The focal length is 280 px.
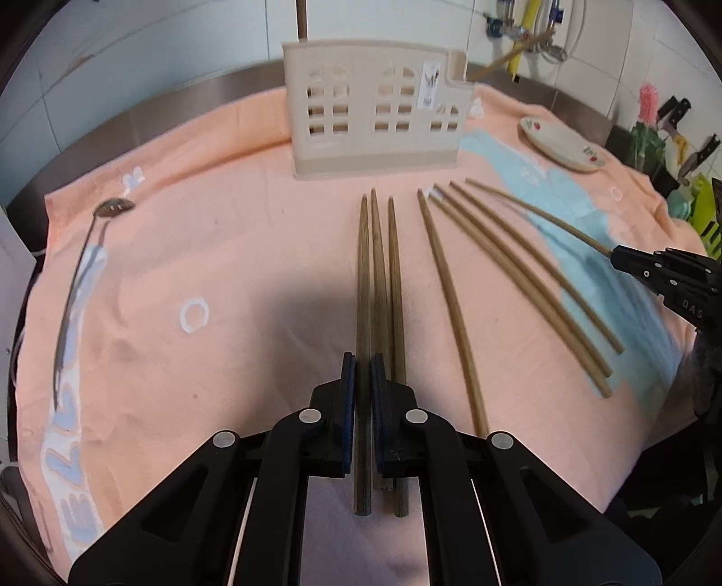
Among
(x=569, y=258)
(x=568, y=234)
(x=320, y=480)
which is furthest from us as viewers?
(x=568, y=234)

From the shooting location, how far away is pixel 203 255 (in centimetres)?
19.8

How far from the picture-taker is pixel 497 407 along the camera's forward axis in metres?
0.141

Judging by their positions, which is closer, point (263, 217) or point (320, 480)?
point (320, 480)

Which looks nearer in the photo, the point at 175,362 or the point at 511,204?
the point at 175,362

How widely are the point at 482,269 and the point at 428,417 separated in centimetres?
15.5

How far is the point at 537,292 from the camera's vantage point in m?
0.192

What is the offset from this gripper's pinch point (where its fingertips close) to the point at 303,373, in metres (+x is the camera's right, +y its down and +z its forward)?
(-0.034, 0.012, 0.020)

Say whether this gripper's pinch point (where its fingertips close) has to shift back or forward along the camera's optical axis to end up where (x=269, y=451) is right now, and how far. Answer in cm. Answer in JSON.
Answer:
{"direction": "back", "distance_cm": 6.8}

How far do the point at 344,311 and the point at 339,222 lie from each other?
8.6cm

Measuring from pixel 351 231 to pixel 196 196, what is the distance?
178 millimetres

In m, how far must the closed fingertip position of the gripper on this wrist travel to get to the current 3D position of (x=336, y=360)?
0.031

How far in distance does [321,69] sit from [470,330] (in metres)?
0.236

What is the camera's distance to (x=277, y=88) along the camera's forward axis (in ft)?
0.881

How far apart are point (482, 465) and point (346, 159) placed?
27.0cm

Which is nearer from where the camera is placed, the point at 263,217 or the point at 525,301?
the point at 525,301

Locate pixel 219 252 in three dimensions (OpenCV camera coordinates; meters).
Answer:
(-0.115, -0.031, 0.201)

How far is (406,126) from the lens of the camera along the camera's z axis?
239 millimetres

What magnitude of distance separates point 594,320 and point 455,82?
258 millimetres

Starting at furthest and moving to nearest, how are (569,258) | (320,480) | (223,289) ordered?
(569,258)
(223,289)
(320,480)

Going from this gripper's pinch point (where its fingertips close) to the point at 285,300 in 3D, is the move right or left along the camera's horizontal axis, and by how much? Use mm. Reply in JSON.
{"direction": "left", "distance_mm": 51}

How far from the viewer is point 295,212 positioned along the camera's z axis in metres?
0.231

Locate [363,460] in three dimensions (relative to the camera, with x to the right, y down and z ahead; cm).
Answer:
(0.0, 7.8, 11.1)

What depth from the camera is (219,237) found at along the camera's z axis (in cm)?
21.1

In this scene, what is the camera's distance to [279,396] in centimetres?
14.2

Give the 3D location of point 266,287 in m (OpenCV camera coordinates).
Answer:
(-0.067, -0.002, 0.184)

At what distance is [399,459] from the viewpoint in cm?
6.5
